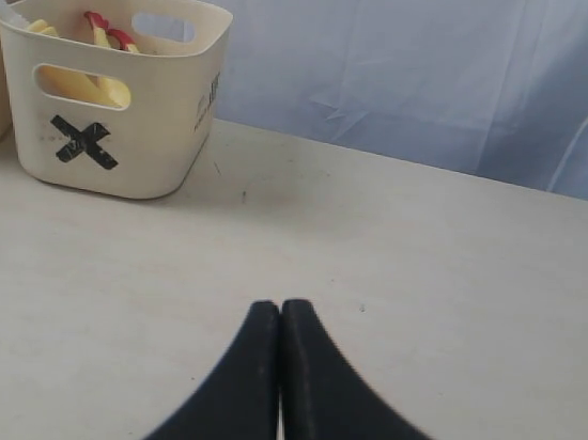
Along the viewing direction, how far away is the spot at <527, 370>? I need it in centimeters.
40.1
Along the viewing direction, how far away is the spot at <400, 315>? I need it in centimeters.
42.4
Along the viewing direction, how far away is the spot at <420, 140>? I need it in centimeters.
78.5
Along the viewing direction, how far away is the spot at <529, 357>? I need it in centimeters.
41.3
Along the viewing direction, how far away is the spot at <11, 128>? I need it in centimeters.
55.0
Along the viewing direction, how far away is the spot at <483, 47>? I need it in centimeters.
70.3
